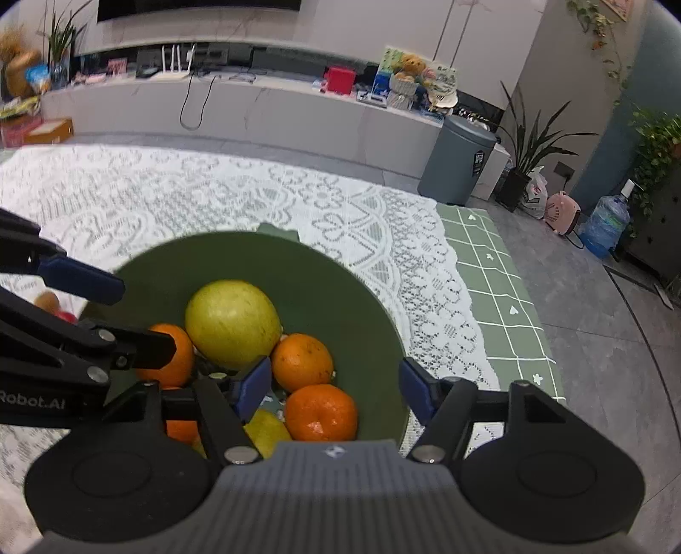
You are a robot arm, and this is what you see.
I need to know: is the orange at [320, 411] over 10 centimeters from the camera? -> Yes.
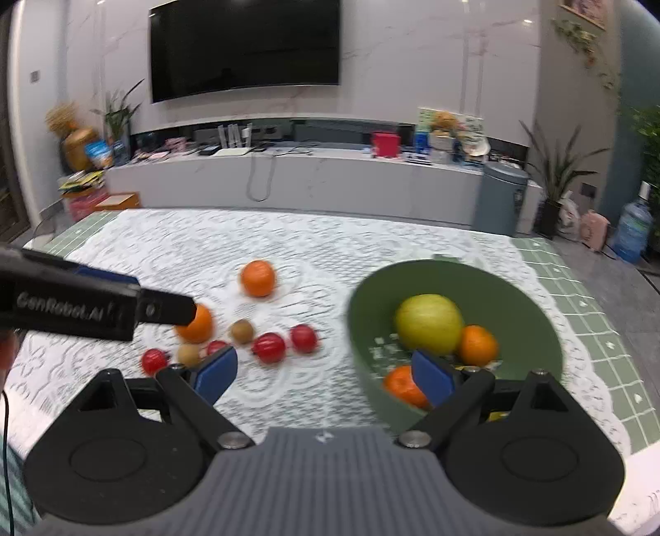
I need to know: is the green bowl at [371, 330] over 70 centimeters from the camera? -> No.
